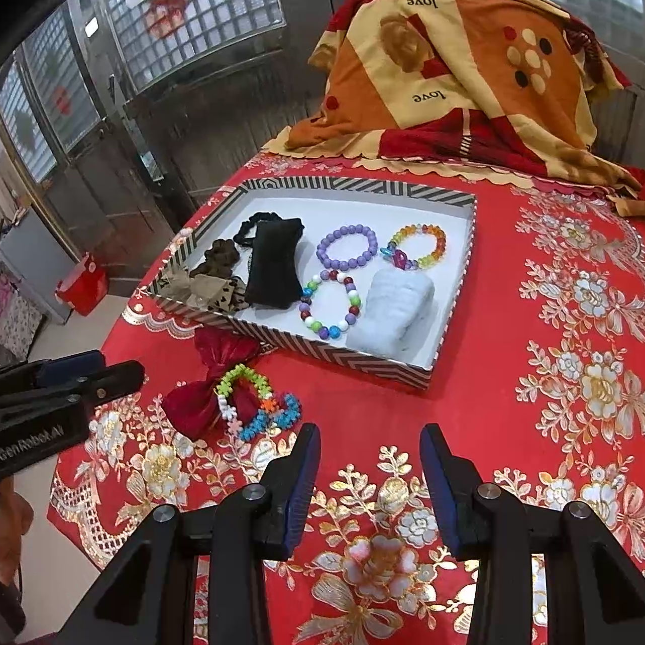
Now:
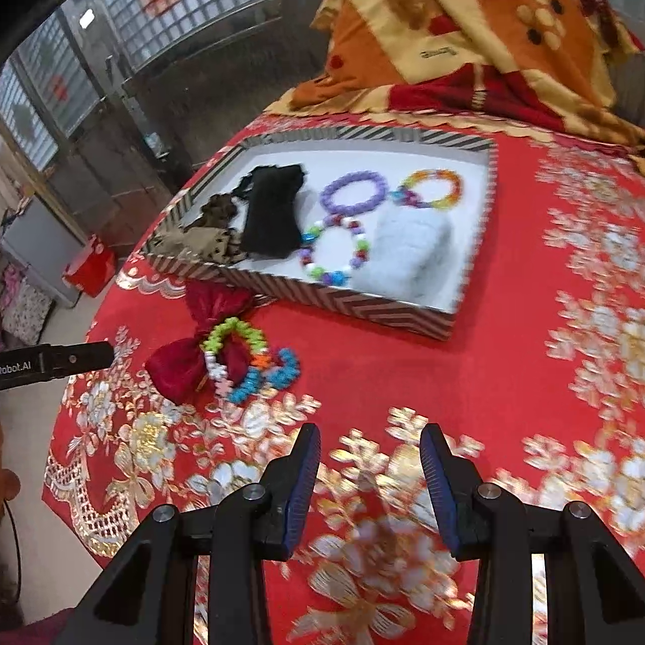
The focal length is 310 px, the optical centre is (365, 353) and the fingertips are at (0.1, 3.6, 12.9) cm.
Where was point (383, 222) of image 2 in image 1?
[375, 283]
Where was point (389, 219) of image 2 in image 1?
[380, 281]
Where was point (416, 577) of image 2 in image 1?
[403, 586]
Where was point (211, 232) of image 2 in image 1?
[218, 282]
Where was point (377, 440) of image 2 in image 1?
[368, 473]
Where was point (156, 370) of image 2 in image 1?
[171, 408]
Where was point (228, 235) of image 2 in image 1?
[233, 285]
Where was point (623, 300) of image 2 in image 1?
[589, 344]
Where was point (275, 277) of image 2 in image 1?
[280, 332]
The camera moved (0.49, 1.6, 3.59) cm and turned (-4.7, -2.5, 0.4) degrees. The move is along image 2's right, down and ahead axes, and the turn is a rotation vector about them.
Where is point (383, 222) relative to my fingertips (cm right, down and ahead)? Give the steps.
Same point in image 1: (375, 283)
Lens distortion: too large to triangulate
Estimated depth ≈ 20.8 cm
Right of the camera ≈ 1.3 cm
Down from the camera ≈ -9.4 cm
Offset = (right, down, depth) - fingertips = (1.3, -9.4, 20.8) - (0.1, 3.6, 12.9) = (1.2, -13.0, 7.9) cm
If I closed now, would that point be between the fingertips? no
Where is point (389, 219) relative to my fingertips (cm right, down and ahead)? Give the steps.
Same point in image 1: (380, 281)
Lens distortion: too large to triangulate
Estimated depth ≈ 20.5 cm
Right of the camera ≈ 1.7 cm
Down from the camera ≈ -9.5 cm
Offset = (right, down, depth) - fingertips = (1.7, -9.5, 20.5) - (0.1, 3.6, 12.9) = (1.6, -13.1, 7.6) cm
If I closed now, would that point be between the fingertips? no
